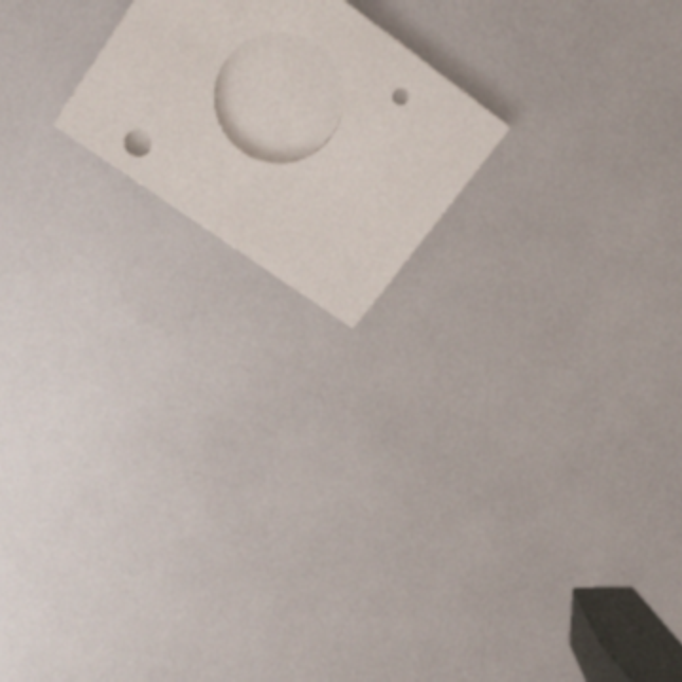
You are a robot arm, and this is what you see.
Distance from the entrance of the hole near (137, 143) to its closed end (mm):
5
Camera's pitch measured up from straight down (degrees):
21
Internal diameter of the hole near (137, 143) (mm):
12
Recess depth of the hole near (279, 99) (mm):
5
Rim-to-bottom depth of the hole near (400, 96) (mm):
4
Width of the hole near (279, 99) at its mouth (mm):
55
